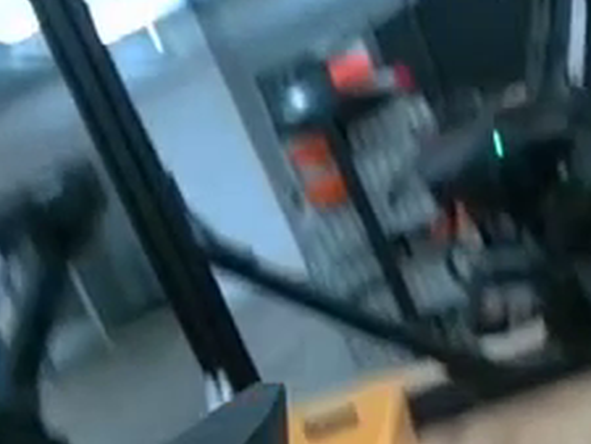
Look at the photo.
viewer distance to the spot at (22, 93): 14.5 feet.
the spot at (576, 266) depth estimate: 1.7 feet.
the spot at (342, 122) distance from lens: 8.0 feet.
